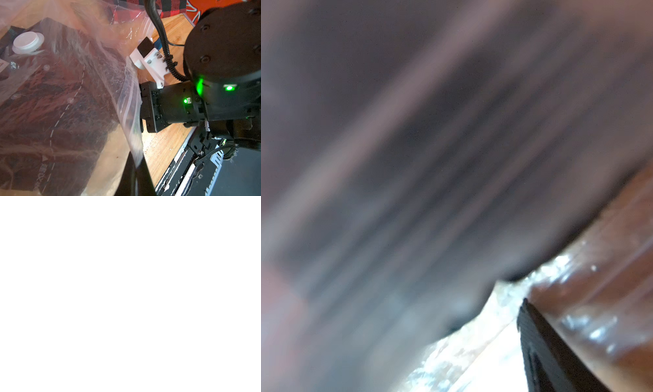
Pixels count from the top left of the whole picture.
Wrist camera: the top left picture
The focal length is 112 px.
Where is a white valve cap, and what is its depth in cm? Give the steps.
Position in the image: (26, 40)
Edge pixels: (24, 32), (31, 52)
Apparent size = √((31 - 24)² + (52 - 32)²) = 21 px
True size ≈ 3.9 cm
Distance = focal length · true size / apparent size = 112 · 3.9 / 21 = 20.8 cm
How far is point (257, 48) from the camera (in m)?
0.070
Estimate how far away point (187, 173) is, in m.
0.280
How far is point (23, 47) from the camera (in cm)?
20.7
